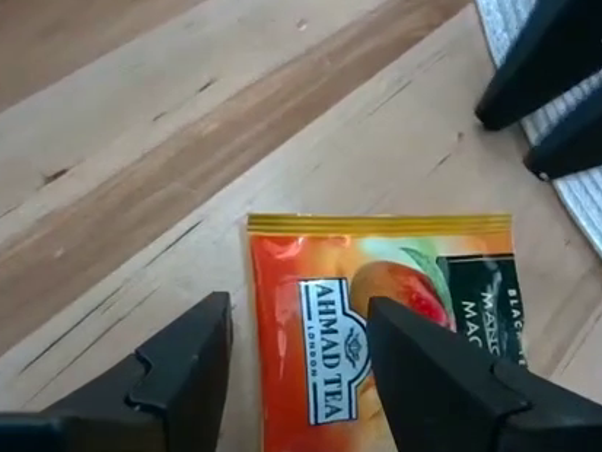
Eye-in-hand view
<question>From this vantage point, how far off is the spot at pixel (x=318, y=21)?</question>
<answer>4.9 inches.</answer>
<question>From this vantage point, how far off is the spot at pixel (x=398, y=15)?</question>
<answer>5.4 inches.</answer>
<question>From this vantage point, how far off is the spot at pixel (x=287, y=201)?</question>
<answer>4.3 inches.</answer>
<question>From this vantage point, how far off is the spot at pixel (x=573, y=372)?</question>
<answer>5.2 inches.</answer>
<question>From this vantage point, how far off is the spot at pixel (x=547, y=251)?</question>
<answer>5.4 inches.</answer>
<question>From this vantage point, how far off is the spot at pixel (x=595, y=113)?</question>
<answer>4.7 inches.</answer>
